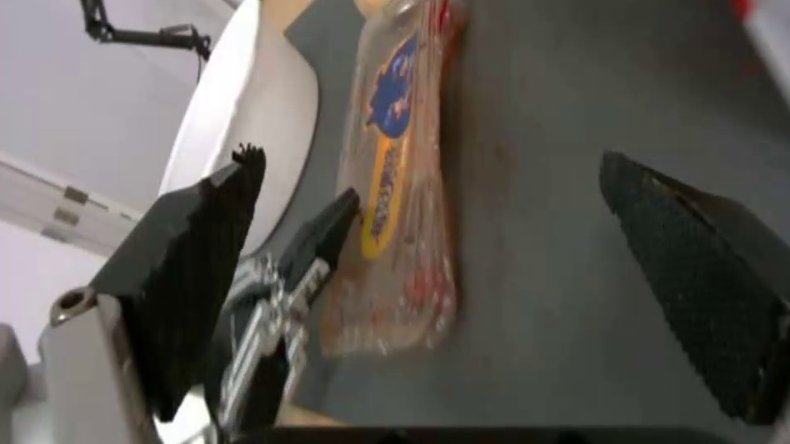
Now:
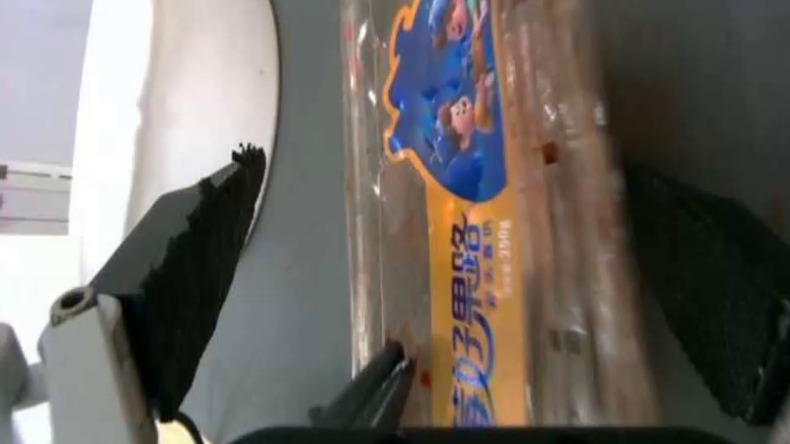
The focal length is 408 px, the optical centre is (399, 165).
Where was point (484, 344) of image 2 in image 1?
[388, 201]
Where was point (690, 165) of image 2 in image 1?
[494, 143]
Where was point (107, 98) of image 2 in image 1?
[200, 129]
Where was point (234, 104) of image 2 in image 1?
[286, 130]
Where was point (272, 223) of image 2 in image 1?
[294, 217]
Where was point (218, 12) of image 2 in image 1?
[286, 77]
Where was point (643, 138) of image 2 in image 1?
[480, 135]
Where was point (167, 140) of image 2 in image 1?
[246, 133]
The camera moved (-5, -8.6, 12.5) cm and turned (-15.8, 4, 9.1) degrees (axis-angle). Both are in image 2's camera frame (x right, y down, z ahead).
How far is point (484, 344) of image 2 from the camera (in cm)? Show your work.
In image 1: (388, 201)
Lens distortion: small, but non-square pixels can throw off triangulation
Depth by eye ~ 11.3 cm
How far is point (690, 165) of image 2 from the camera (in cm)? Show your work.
In image 1: (494, 143)
Lens distortion: small
With the camera's turn undone = (494, 143) rotated by (15.8, -4, -9.1) degrees = (455, 13)
Parallax in x = 455 - 690 = -235 px
Pixels from centre = 455 - 399 = 56 px
Depth = (focal length * move right - pixels from centre * move ahead) / parallax = (408 * (-5) - 56 * 12.5) / (-235) = (-2040 - 700) / (-235) = -2740 / (-235) = 11.7 cm
